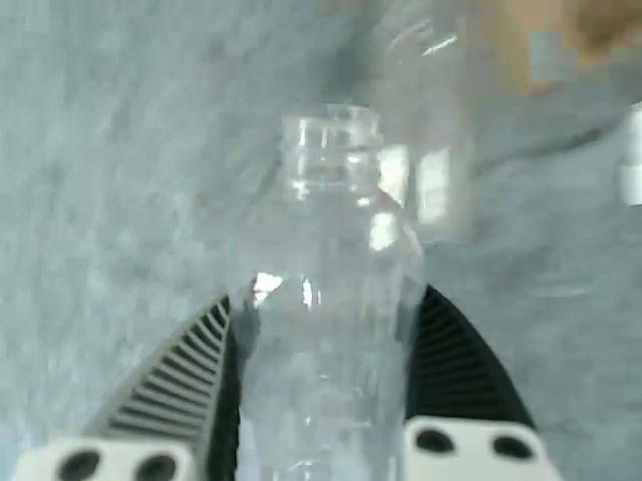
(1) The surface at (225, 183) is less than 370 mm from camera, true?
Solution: Yes.
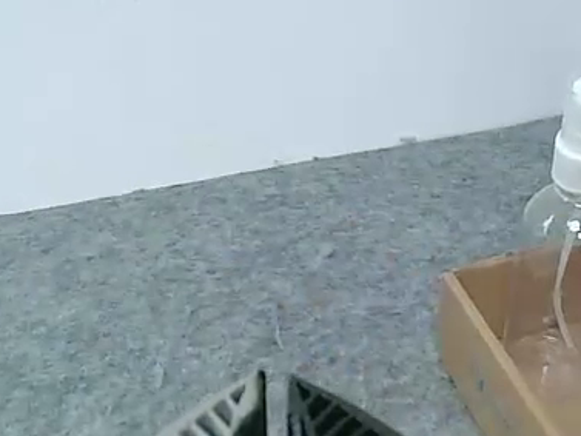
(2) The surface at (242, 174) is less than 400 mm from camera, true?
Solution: No.
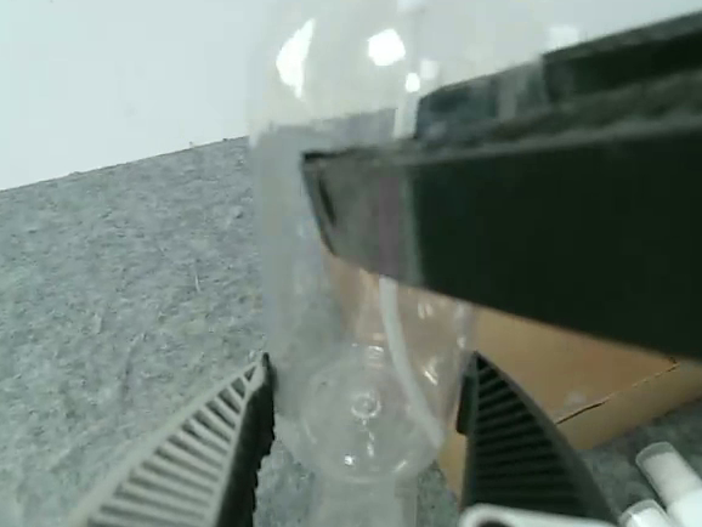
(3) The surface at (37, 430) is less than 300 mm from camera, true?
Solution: Yes.
